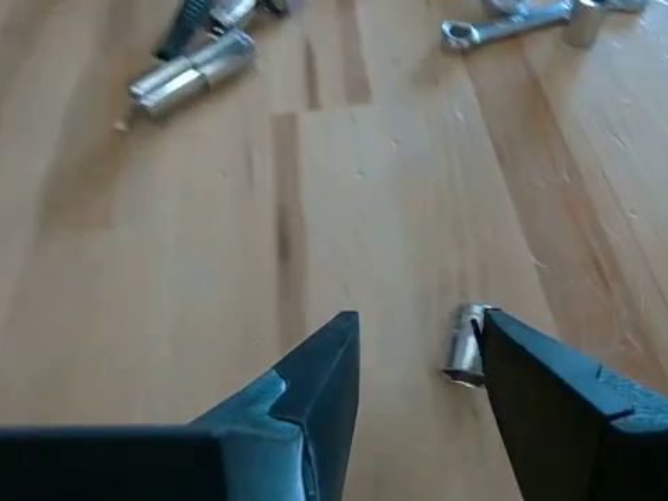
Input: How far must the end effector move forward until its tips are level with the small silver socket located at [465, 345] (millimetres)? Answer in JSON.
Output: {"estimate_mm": 24}
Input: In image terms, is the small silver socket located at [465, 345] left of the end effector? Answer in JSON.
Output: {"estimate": false}
